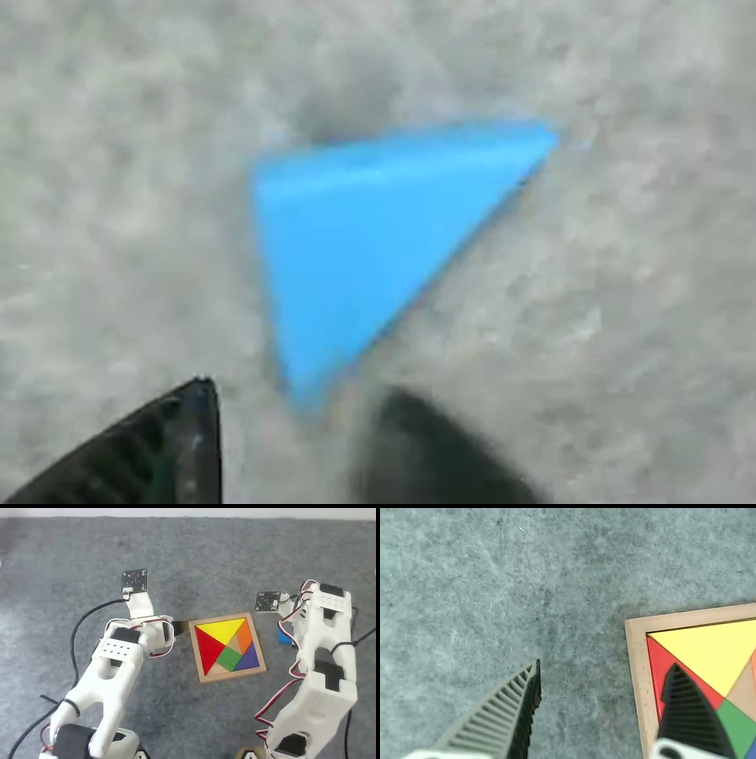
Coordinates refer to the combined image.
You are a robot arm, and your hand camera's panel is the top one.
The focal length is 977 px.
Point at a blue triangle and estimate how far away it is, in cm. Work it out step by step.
Position in the image: (372, 238)
Opposite edges: (300, 152), (433, 276)
Apparent size = √((433 - 300)² + (276 - 152)²) = 182 px
Real size ≈ 2.2 cm
Depth = focal length × real size / apparent size = 977 × 2.2 / 182 = 11.8 cm
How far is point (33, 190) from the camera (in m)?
0.123
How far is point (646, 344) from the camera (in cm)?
13.2
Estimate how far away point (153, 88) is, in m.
0.117
